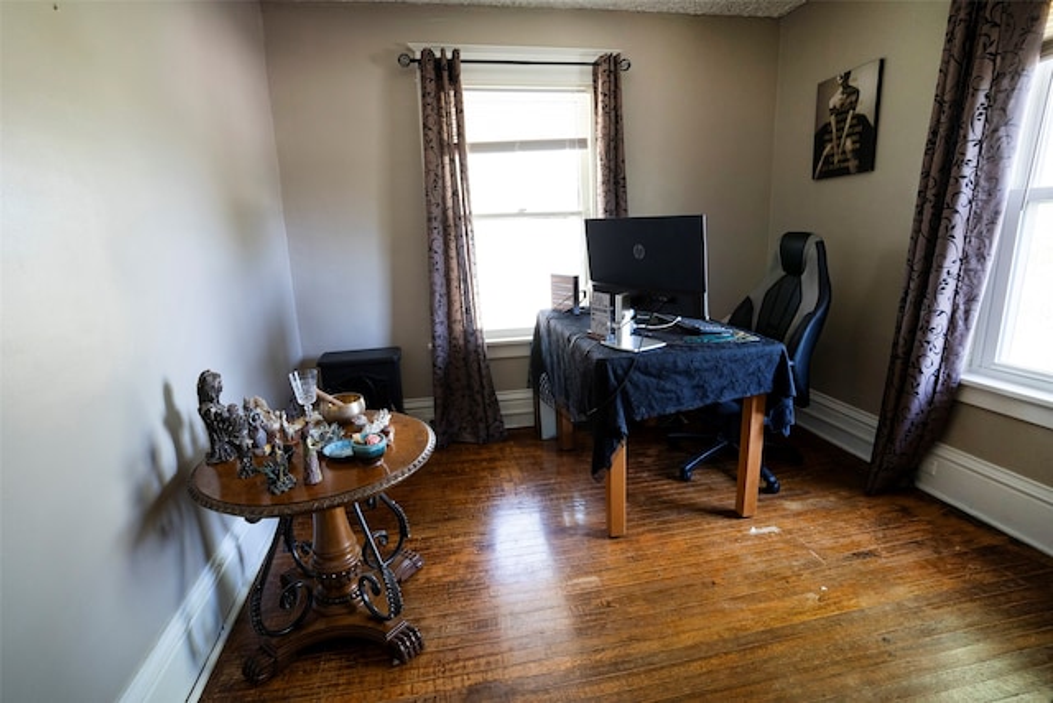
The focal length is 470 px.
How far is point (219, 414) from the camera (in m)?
1.438
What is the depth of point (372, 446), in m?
1.409
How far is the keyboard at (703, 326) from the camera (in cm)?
222.5
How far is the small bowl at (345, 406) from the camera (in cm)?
166.6
